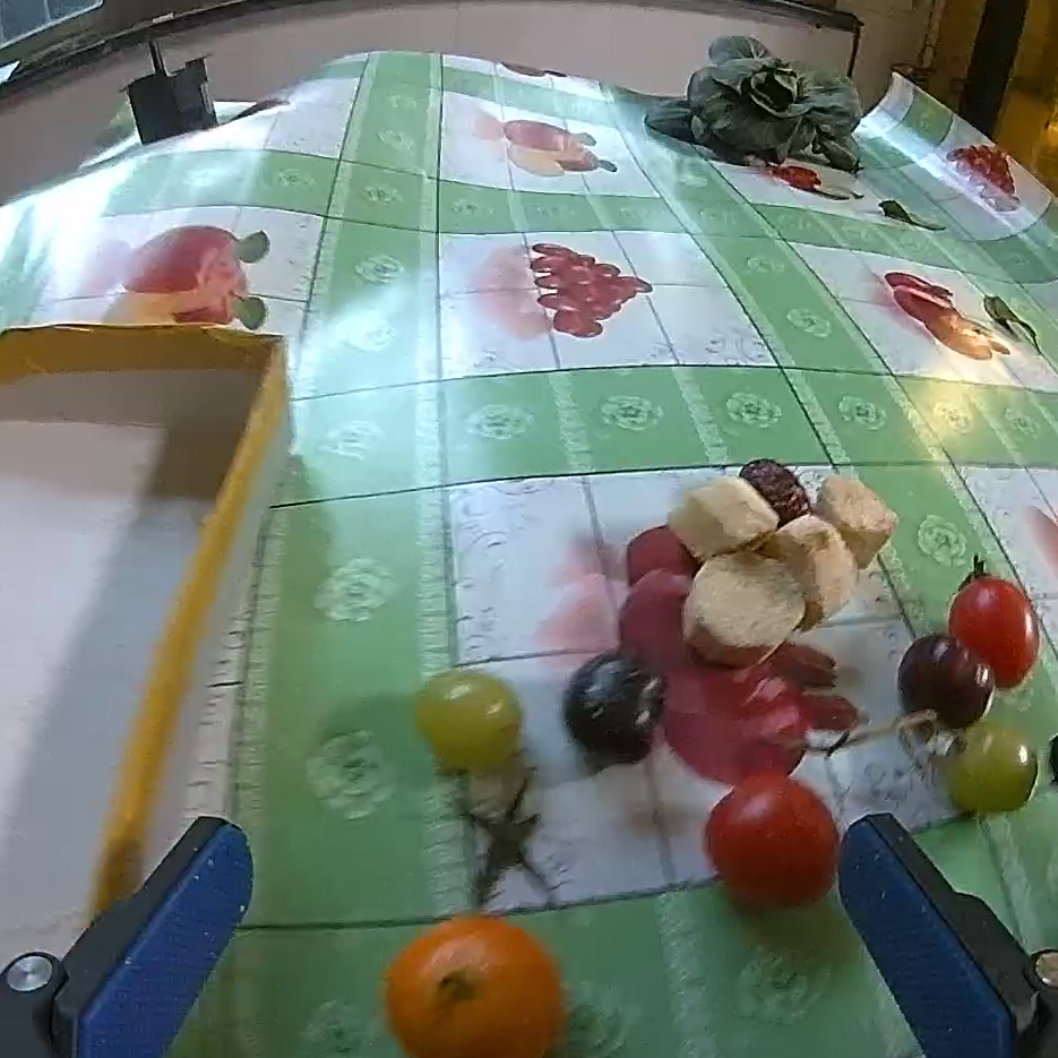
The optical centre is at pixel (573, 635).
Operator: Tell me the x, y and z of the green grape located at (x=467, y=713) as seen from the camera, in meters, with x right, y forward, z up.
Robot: (-0.018, 0.161, -0.022)
